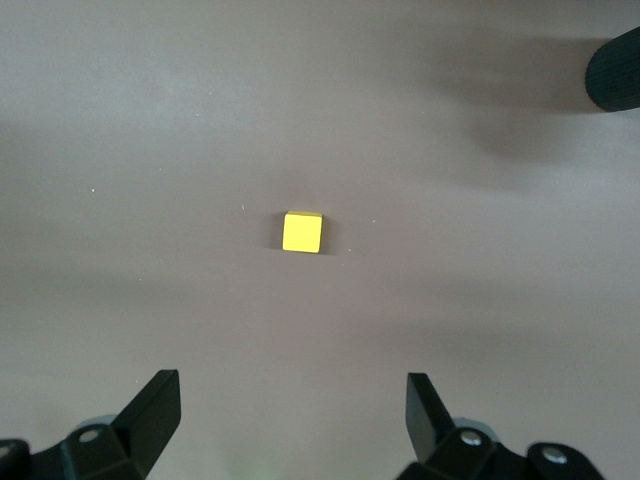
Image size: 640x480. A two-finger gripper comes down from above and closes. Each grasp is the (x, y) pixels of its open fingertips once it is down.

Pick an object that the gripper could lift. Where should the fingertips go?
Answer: [[279, 228], [327, 230]]

